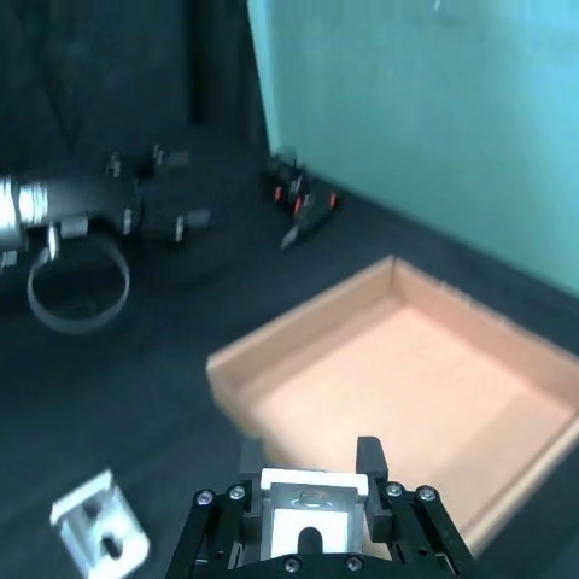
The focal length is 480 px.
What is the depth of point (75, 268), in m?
0.52
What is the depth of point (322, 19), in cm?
92.9
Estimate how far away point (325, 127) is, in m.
1.06
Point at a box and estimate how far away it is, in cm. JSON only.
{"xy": [475, 407], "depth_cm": 35.4}
